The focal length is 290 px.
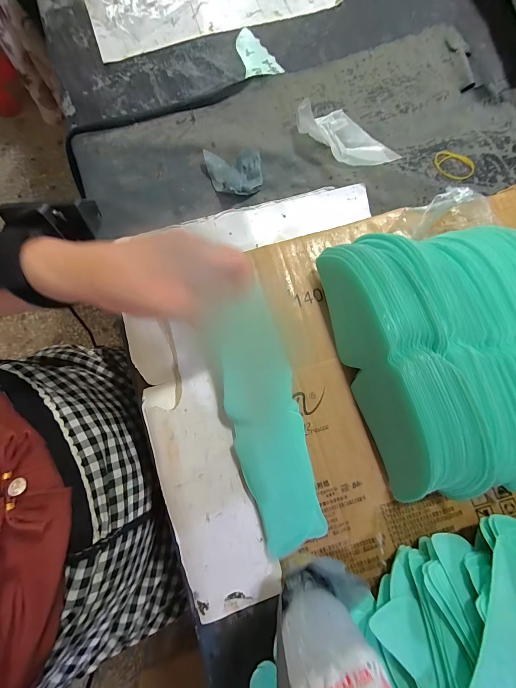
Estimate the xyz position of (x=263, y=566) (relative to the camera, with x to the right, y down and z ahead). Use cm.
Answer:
(0.5, 20.4, 26.9)

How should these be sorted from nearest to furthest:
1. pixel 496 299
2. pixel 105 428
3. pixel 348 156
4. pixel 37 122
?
pixel 496 299 → pixel 105 428 → pixel 348 156 → pixel 37 122

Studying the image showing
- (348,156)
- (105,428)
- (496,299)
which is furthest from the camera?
(348,156)

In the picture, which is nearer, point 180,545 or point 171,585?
point 180,545

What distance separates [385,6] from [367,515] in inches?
24.94

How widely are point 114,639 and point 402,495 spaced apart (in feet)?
1.17

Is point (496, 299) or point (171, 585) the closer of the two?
point (496, 299)

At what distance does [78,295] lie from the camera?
21.0cm

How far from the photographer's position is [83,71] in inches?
14.50

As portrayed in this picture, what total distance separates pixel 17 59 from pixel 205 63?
90.3 cm

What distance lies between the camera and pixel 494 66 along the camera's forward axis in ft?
1.27

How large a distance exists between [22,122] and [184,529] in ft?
5.18

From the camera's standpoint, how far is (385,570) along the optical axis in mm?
260

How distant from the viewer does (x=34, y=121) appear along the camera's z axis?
3.715 feet

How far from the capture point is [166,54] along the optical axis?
375 mm

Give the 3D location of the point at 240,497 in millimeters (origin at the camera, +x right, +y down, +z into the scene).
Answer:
(-17, 148, 281)

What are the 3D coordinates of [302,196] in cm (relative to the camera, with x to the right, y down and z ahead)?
(5.2, -17.3, 34.3)

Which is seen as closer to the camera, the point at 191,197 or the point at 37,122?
the point at 191,197

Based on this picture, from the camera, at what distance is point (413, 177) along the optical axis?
348 millimetres

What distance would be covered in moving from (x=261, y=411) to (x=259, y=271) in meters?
0.15

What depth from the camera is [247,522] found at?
27.7 cm

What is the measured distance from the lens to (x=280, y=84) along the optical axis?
0.37 m

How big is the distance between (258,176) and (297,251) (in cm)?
10.6
